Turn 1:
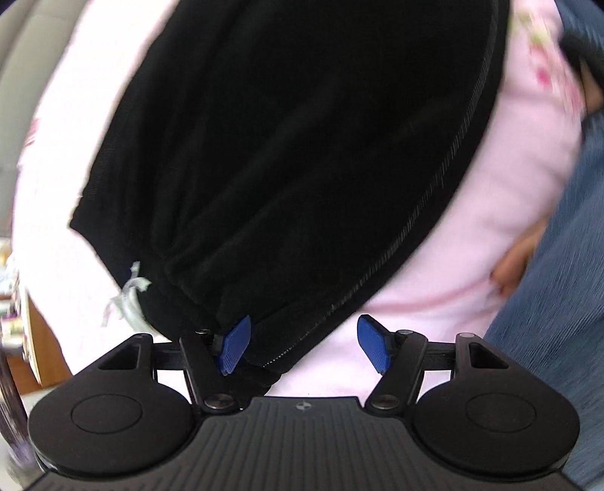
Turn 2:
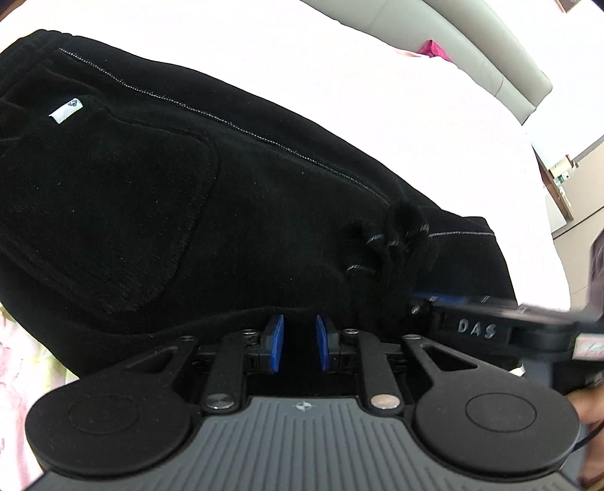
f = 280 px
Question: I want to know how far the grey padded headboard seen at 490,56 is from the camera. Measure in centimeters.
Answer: approx. 76.1 centimeters

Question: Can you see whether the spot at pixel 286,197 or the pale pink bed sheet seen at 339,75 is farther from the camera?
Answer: the pale pink bed sheet seen at 339,75

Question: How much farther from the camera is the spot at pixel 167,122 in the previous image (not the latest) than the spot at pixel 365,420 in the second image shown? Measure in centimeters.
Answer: 16.7 centimeters

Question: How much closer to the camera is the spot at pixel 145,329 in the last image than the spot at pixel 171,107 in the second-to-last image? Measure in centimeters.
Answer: 8.6 centimeters

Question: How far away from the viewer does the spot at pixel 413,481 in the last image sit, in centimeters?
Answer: approx. 3.6 centimeters

